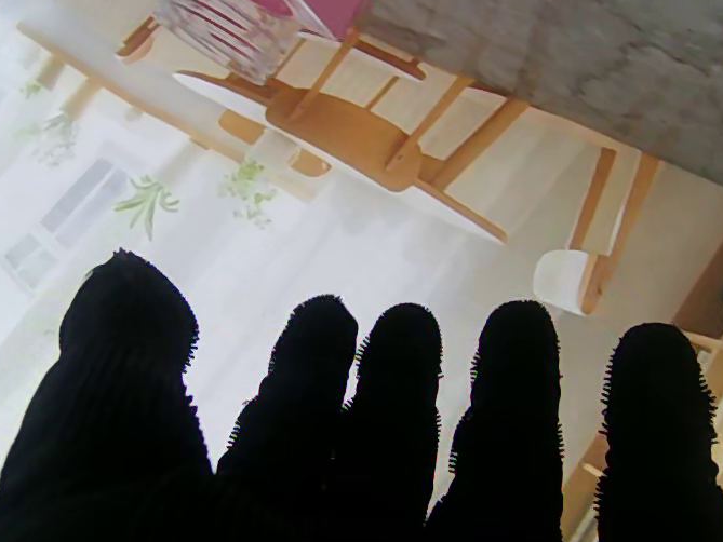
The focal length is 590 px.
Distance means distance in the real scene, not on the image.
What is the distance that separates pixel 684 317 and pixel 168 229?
43.3cm

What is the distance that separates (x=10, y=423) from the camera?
51.0cm

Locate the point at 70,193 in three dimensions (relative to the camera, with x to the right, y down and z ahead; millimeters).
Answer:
(-304, -81, 617)

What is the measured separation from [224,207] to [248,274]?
0.251 ft

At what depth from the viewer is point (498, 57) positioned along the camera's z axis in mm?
449

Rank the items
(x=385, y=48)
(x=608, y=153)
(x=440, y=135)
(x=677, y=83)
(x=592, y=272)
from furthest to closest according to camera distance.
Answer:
(x=385, y=48), (x=440, y=135), (x=608, y=153), (x=592, y=272), (x=677, y=83)

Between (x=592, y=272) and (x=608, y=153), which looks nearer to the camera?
(x=592, y=272)

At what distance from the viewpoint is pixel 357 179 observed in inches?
20.36

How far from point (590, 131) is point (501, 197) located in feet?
0.296

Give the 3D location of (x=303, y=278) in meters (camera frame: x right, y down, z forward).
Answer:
(-0.048, 0.006, 0.491)

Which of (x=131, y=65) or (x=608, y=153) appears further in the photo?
(x=131, y=65)

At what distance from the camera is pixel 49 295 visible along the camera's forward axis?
0.560 meters

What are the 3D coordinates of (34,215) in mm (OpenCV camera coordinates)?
(-345, -58, 619)

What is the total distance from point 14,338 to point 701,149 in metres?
0.594

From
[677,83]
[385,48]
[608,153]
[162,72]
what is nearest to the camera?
[677,83]

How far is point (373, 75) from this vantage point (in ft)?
1.852

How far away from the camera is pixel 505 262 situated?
0.457 m

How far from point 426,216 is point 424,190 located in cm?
2.4

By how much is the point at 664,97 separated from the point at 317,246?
0.274 meters

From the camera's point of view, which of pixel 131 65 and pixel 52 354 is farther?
pixel 131 65

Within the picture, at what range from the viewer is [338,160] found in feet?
1.738

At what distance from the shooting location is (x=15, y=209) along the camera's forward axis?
630 mm

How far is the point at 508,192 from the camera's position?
481mm
